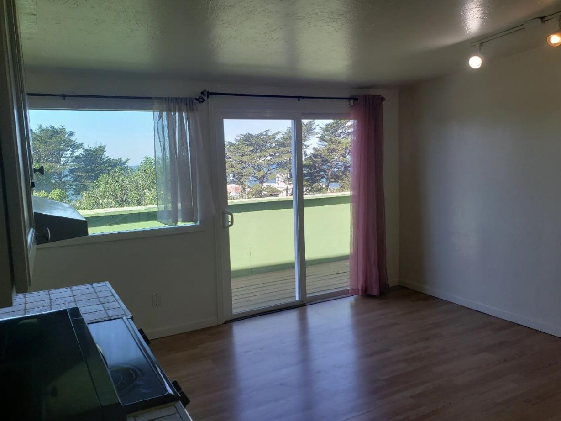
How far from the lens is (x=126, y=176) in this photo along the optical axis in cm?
336

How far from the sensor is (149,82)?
3337mm

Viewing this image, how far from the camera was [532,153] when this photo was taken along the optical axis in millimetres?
3234

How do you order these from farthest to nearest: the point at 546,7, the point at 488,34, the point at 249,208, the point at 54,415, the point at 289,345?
the point at 249,208, the point at 289,345, the point at 488,34, the point at 546,7, the point at 54,415

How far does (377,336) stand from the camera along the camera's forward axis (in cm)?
338

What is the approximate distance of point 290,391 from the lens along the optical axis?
261 cm

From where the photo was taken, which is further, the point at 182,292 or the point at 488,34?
the point at 182,292

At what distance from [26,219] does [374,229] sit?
386 centimetres

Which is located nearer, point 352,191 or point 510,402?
point 510,402

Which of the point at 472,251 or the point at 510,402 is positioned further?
the point at 472,251

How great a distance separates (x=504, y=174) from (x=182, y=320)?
3119mm

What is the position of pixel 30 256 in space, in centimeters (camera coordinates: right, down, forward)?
(-53, 10, 84)

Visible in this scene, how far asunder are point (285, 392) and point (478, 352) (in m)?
1.53

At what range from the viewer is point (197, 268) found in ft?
12.0

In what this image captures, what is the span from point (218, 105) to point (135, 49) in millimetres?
1133

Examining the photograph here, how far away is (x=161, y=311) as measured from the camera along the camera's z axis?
11.6ft

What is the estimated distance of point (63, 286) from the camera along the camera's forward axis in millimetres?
3155

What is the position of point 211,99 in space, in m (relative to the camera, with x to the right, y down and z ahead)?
(-0.62, -0.99, 3.57)

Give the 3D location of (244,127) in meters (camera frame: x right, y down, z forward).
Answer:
(-0.34, -0.79, 3.80)

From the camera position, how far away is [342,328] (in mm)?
3569

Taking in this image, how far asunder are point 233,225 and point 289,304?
1.05 metres

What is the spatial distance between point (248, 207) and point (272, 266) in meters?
0.68

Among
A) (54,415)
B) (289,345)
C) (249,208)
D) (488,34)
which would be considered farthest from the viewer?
(249,208)
